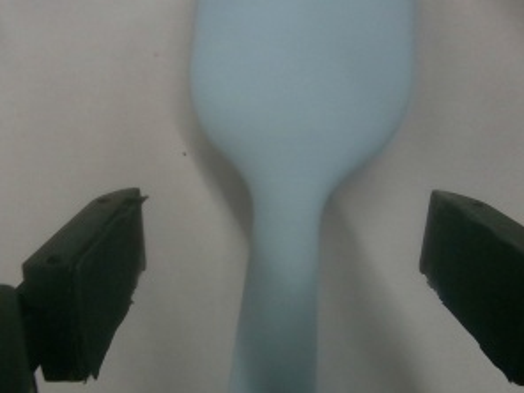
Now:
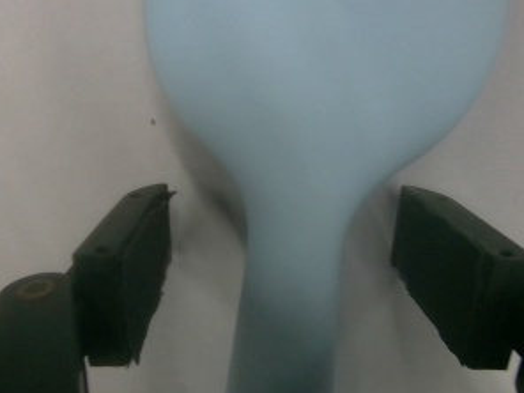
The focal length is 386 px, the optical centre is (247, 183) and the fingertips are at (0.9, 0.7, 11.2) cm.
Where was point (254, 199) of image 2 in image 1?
[259, 190]
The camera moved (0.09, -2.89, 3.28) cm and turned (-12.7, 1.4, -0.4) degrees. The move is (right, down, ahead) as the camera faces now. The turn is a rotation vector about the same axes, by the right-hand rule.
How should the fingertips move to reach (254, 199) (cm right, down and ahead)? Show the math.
Same point in image 1: (259, 190)
Lens distortion: small
With the camera's turn undone = (259, 190) rotated by (12.7, -1.4, 0.4) degrees = (250, 103)
Parallax in y = 103 − 199 = -96 px
Pixels from centre = 103 − 183 = -80 px
Depth = (focal length × move down − pixels from centre × move ahead) / parallax = (386 × (-2.89) − (-80) × 3.28) / (-96) = (-1115.54 − (-262.4)) / (-96) = -853.14 / (-96) = 8.9 cm
Right of the camera = (x − centre x) × depth / focal length = (254 − 247) × 8.9 / 386 = 0.2 cm
Down from the camera = (y − centre y) × depth / focal length = (199 − 183) × 8.9 / 386 = 0.4 cm
From the fingertips = (right, down, depth) − fingertips = (0.2, 0.4, 8.9) − (0.9, 0.7, 11.2) = (-0.7, -0.3, -2.3) cm
Would closing now pinch that exact spot? yes
